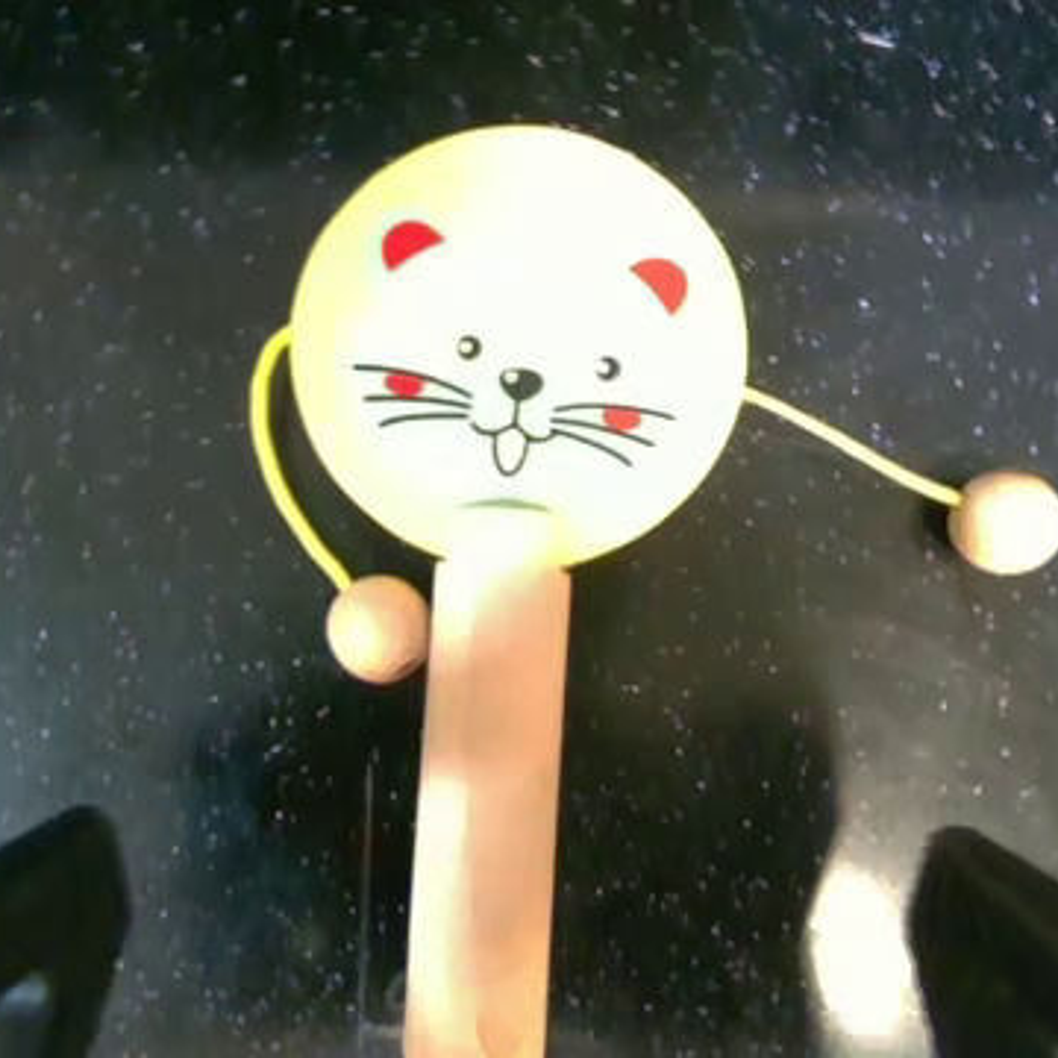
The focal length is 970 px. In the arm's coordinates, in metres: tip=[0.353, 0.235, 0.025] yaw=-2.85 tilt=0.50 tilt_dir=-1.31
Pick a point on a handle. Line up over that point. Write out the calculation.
Handle: pixel (477, 824)
Spot straight below the gripper: (521, 833)
Offset right in the picture: about -0.005 m
Offset up in the picture: about 0.001 m
Picture right, in the arm's axes = (cos(yaw), sin(yaw)) = (cos(-2.85), sin(-2.85)) = (-0.958, -0.287)
Picture up, in the arm's axes = (-sin(yaw), cos(yaw)) = (0.287, -0.958)
Move = offset right * picture right + offset up * picture up = -0.005 * (-0.958, -0.287) + 0.001 * (0.287, -0.958) = (0.005, 0.000) m
Target = tip + move = (0.353, 0.235) + (0.005, 0.000) = (0.358, 0.235) m
Length of the move = sqrt(0.005^2 + 0.000^2) = 0.005 m
Already lined up (within 0.02 m)? 0.005 < 0.02, so yes
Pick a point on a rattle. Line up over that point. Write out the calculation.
Rattle: pixel (521, 348)
Spot straight below the gripper: (521, 833)
Offset right in the picture: about -0.002 m
Offset up in the picture: about 0.050 m
Picture right, in the arm's axes = (cos(yaw), sin(yaw)) = (cos(-2.85), sin(-2.85)) = (-0.958, -0.287)
Picture up, in the arm's axes = (-sin(yaw), cos(yaw)) = (0.287, -0.958)
Move = offset right * picture right + offset up * picture up = -0.002 * (-0.958, -0.287) + 0.050 * (0.287, -0.958) = (0.016, -0.047) m
Target = tip + move = (0.353, 0.235) + (0.016, -0.047) = (0.369, 0.188) m
Length of the move = sqrt(0.016^2 + (-0.047)^2) = 0.050 m
Already lined up (within 0.02 m)? 0.050 >= 0.02, so no
